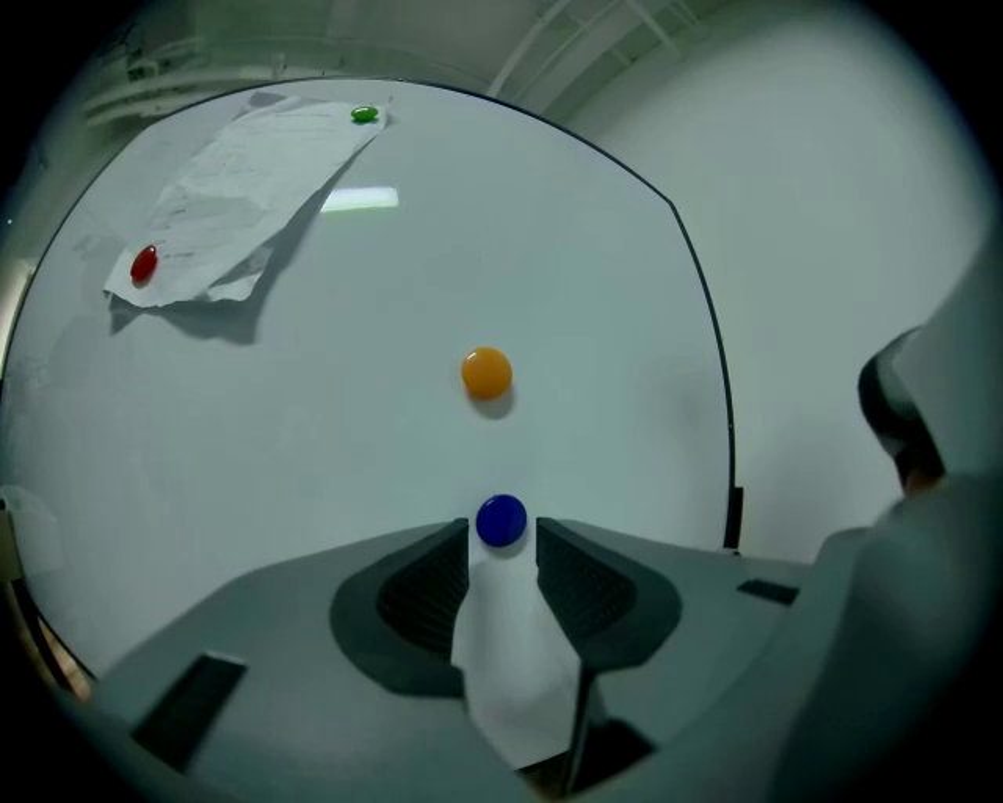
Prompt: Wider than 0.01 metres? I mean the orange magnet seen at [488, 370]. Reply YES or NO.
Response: YES.

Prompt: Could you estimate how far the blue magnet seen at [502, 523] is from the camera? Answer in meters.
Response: 0.120 metres.

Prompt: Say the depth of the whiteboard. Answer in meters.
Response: 0.193 metres.

